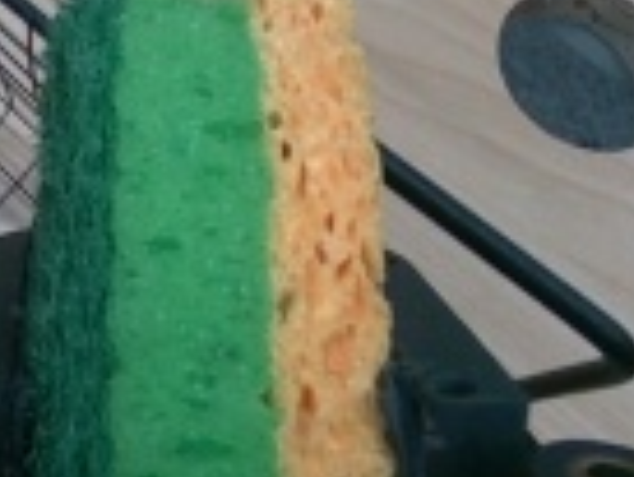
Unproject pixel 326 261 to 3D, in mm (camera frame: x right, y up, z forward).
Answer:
(0, -2, 79)

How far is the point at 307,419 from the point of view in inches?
2.93

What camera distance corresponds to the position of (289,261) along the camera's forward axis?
7.8 centimetres

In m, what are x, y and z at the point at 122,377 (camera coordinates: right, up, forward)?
(-0.014, -0.010, 0.071)

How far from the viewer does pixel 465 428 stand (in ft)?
0.251

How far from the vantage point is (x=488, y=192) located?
26.5 cm

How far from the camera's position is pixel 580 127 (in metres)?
0.284

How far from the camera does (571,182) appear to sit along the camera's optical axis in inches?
10.70

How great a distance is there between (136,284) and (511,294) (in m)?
0.193

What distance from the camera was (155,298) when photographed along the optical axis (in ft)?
0.242

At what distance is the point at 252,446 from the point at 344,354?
1.0cm

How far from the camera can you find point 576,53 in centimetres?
29.5

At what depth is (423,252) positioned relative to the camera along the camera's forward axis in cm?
25.5

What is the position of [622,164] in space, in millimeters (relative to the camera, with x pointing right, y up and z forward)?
(75, 19, 278)

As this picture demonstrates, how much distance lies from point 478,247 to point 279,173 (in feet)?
0.150
